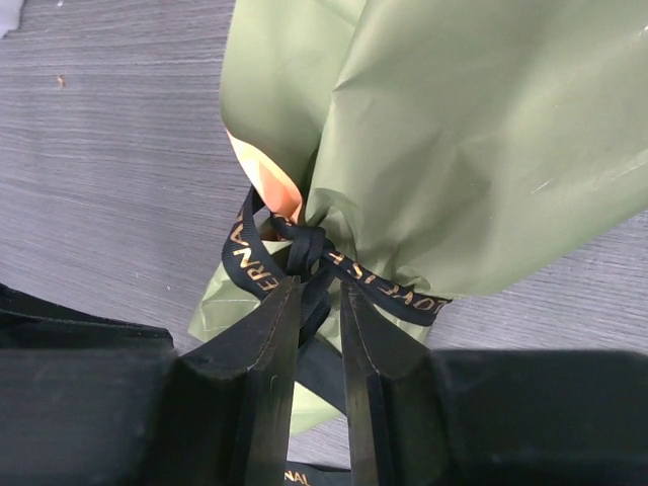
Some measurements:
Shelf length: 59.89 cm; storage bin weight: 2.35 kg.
**For this photo, is pixel (126,37) or pixel (470,140) closer to the camera?**
pixel (470,140)

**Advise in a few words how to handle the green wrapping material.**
Grip gently to avoid creasing it

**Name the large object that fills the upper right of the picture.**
Olive-green wrapping sheet

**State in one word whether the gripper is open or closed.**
Open

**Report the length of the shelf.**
The shelf is 59.89 cm long.

**What's the distance between pixel (350,91) and the spot at (476,132) (millimeters)?**
about 44mm

